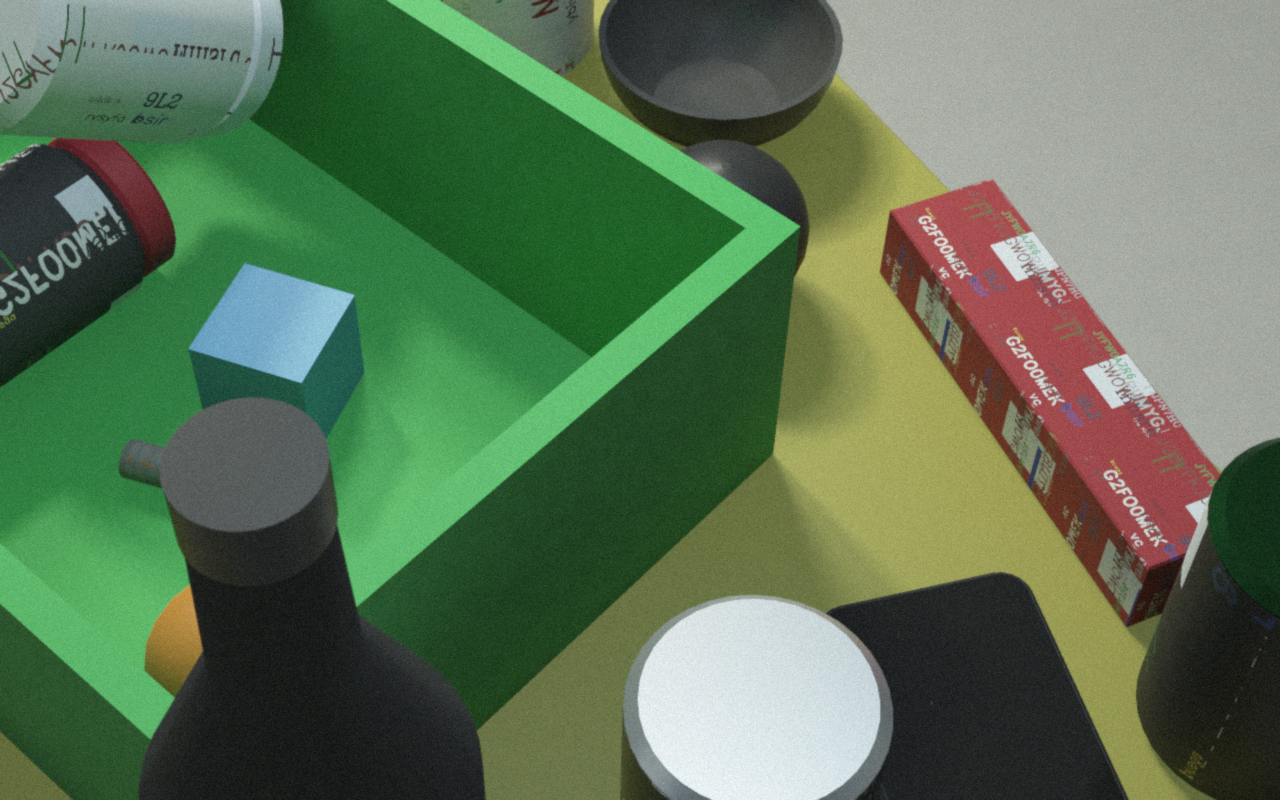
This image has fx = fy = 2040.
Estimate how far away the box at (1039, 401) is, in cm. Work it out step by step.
Real size ≈ 5.6 cm
Endpoints: (993, 434), (1120, 346)
Size in pixels = √((1120 − 993)² + (434 − 346)²) = 155 px
Depth = focal length × real size ÷ size in pixels = 2040 × 5.6 ÷ 155 = 73.7 cm
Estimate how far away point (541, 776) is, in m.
0.662
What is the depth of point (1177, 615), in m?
0.631
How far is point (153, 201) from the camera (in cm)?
74.9
